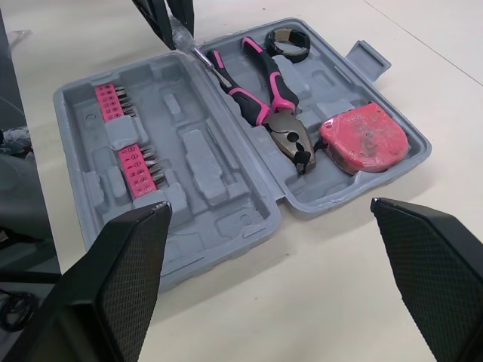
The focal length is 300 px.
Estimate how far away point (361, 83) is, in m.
0.256
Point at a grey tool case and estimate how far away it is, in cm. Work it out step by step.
Position in the image: (229, 175)
Edges: (76, 206), (386, 61)
Apparent span = sqrt((386 - 76)^2 + (206 - 61)^2) = 342 px
Physical span ≈ 26.4 cm
Distance = focal length * physical span / apparent span = 300 * 26.4 / 342 = 23.2 cm
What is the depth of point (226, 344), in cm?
17.2
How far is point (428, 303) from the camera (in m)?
0.072
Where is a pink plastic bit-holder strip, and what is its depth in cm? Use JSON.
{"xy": [136, 171], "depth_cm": 21.5}
